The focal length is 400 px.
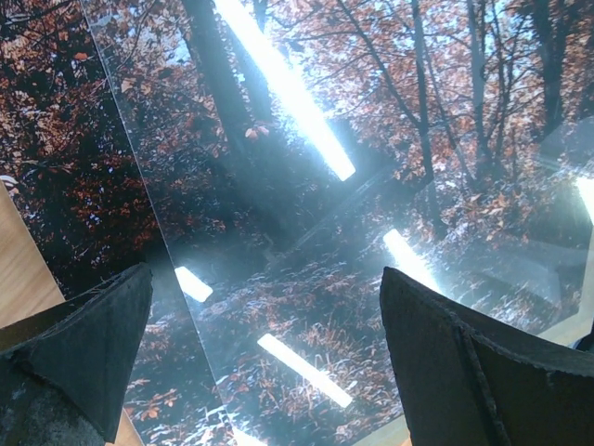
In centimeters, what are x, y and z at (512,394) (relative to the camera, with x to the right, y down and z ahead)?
(3.8, 3.0, 7.3)

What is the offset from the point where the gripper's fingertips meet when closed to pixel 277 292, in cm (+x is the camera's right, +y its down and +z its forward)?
(0.4, 1.2, 3.4)

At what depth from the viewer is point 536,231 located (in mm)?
254

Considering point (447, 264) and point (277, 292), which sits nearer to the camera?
point (277, 292)

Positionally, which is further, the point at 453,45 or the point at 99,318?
the point at 453,45

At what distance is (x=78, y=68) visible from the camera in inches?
4.64

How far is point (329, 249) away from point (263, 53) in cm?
8.9

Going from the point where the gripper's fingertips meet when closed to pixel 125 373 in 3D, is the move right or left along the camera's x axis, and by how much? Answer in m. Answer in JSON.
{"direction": "left", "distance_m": 0.040}

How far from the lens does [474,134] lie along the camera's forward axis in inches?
8.02

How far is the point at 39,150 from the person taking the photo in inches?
4.74

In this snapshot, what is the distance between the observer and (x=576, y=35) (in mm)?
209

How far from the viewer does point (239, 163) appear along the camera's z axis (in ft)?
0.503

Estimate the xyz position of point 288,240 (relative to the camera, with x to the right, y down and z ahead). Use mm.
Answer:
(-4, 8, 176)

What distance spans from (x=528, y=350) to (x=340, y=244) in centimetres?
11.4

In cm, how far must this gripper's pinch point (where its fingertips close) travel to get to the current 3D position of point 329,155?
5.8

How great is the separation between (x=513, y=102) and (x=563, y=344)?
212 millimetres

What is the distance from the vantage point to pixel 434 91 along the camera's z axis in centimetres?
18.4

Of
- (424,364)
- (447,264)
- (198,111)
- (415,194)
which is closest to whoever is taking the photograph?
(424,364)

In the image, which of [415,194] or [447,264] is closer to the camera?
[415,194]

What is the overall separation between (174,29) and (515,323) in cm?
27.5

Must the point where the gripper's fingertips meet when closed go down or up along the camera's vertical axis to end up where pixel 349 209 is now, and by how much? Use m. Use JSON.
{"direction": "up", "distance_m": 0.025}

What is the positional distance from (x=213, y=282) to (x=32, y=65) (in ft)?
0.322

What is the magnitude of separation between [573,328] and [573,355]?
28.9cm

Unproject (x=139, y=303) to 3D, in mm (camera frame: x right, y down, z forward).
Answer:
(-53, 27, 132)

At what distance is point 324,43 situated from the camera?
15.3 centimetres

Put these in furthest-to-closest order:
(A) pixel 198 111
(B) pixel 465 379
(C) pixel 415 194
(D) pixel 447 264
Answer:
(D) pixel 447 264
(C) pixel 415 194
(A) pixel 198 111
(B) pixel 465 379

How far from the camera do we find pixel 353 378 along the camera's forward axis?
22.6cm
